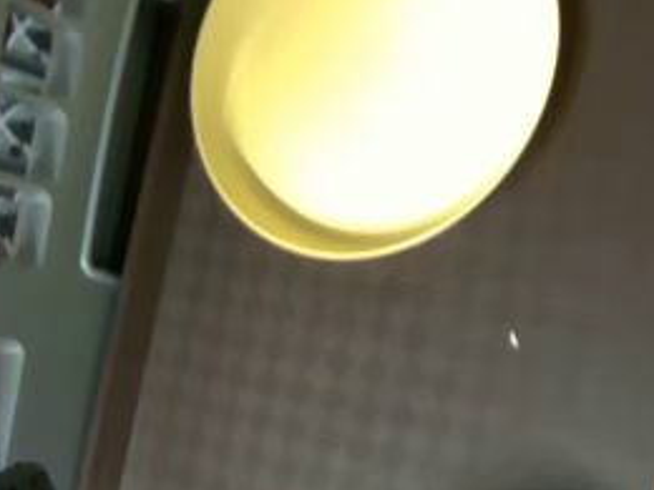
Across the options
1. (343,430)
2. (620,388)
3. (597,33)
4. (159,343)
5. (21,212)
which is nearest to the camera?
(620,388)

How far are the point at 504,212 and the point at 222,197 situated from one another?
0.133 m

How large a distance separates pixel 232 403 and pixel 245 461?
2.8 cm

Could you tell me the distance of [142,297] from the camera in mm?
428

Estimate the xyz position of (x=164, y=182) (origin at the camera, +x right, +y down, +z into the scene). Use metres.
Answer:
(-0.080, -0.032, 0.432)

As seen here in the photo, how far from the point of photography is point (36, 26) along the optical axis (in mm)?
394

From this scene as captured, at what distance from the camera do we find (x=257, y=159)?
40.7cm

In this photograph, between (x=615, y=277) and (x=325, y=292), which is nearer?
(x=615, y=277)

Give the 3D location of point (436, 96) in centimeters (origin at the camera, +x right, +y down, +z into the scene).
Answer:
(5.0, -6.7, 36.4)

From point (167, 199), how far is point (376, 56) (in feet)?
0.428

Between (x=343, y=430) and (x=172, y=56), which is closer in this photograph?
(x=343, y=430)

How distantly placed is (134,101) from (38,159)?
0.059 metres

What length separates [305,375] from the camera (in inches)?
14.98

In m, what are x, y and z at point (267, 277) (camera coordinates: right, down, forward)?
(-0.026, 0.015, 0.399)

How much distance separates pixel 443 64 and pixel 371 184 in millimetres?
64

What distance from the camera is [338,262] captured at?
381 millimetres

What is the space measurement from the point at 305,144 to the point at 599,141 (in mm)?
142

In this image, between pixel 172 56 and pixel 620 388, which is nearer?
pixel 620 388

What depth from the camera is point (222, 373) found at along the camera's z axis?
0.404 metres

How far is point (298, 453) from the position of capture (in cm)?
37.7

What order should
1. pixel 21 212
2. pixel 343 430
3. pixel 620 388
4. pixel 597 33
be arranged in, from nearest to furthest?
pixel 620 388
pixel 597 33
pixel 343 430
pixel 21 212

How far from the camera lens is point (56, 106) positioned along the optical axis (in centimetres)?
40.1

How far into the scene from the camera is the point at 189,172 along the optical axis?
430mm
